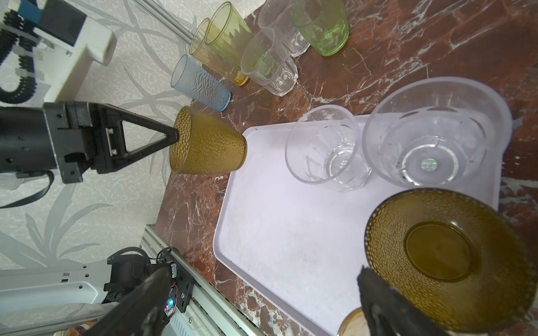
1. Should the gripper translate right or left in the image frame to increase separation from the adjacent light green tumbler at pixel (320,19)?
left
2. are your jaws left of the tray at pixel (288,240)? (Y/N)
Y
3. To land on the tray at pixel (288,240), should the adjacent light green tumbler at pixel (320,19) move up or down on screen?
down
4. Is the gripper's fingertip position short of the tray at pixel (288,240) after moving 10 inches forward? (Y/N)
N
